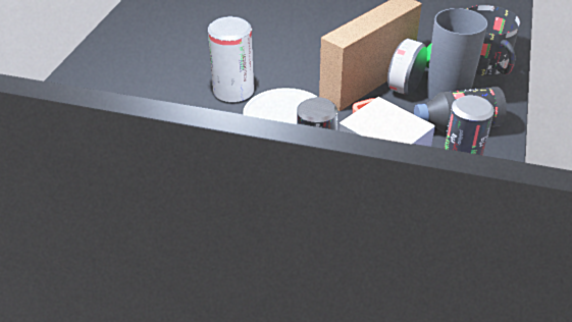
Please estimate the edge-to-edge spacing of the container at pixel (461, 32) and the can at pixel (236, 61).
About 28 cm
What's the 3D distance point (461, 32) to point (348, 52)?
About 20 cm
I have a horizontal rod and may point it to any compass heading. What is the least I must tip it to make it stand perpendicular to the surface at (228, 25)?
About 90 degrees
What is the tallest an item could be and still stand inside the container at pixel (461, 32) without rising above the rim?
About 13 cm
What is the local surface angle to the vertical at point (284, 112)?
About 90 degrees
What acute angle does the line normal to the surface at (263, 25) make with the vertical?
About 0 degrees
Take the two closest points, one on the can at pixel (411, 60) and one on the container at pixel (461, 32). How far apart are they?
About 1 cm
